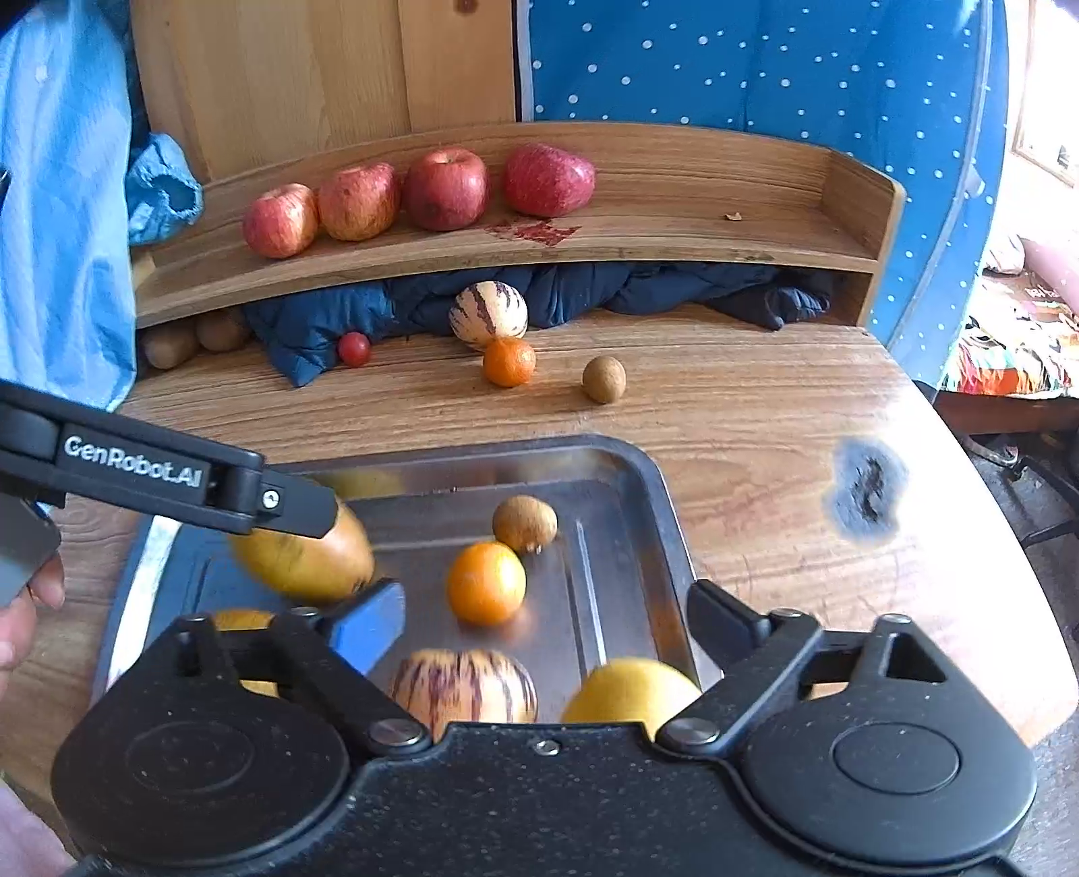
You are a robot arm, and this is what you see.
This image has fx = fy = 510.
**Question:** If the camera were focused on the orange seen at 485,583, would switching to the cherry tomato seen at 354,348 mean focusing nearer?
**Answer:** no

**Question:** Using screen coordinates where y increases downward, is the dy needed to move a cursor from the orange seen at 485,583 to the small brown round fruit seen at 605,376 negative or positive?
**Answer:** negative

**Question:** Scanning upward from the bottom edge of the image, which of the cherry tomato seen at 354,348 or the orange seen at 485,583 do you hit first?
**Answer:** the orange

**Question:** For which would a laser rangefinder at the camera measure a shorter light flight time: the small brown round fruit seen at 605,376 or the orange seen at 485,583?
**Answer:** the orange

